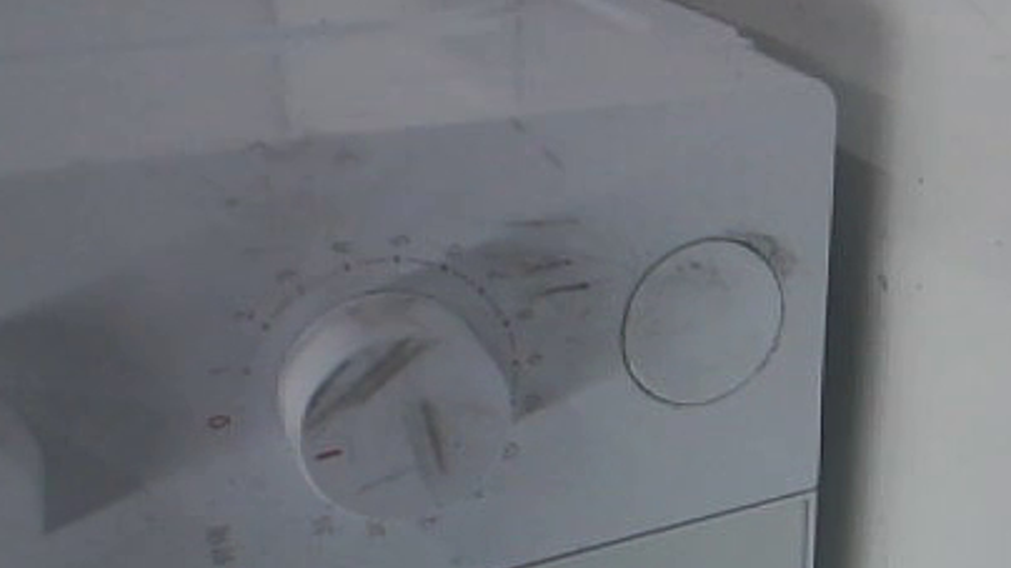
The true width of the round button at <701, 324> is 0.034 m.
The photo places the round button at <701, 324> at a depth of 0.244 m.
